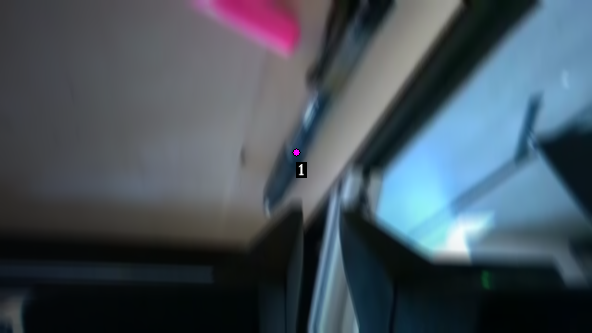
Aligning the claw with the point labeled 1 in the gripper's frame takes 1.1 cm left and 1.9 cm up.
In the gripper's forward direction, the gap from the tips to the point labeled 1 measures 2.5 cm.
